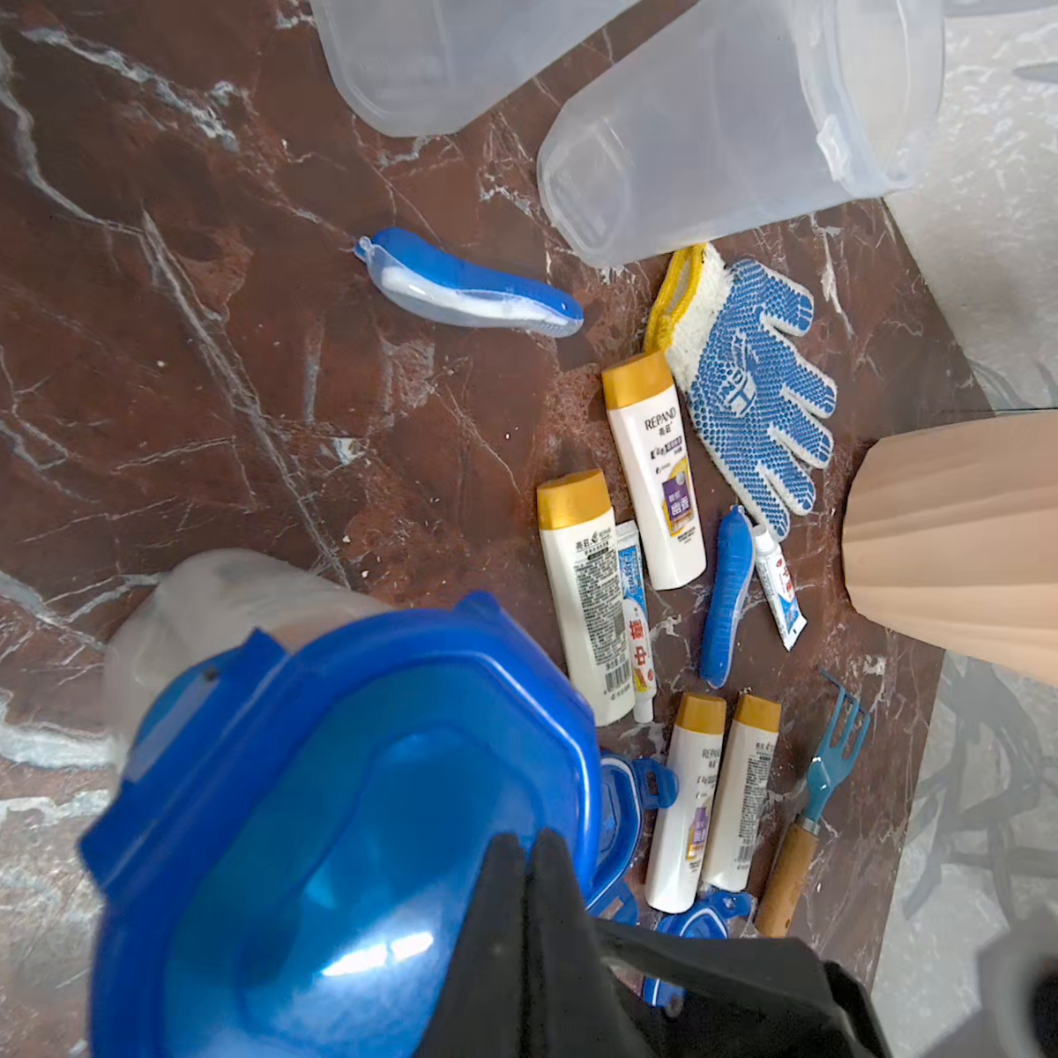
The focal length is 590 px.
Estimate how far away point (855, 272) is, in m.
0.473
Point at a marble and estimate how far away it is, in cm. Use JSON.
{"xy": [50, 358], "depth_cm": 17.4}
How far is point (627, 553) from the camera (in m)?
0.326
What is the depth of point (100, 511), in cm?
18.5
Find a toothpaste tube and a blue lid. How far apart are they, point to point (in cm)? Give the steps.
Toothpaste tube: pixel (644, 637), depth ≈ 33.2 cm
Blue lid: pixel (309, 935), depth ≈ 9.1 cm
Difference across the image ≈ 10.0 cm
Depth difference = 33.2 − 9.1 = 24.1 cm
Straight-line distance = √(difference across the image² + depth difference²) = √(10.0² + 24.1²) = 26.1 cm
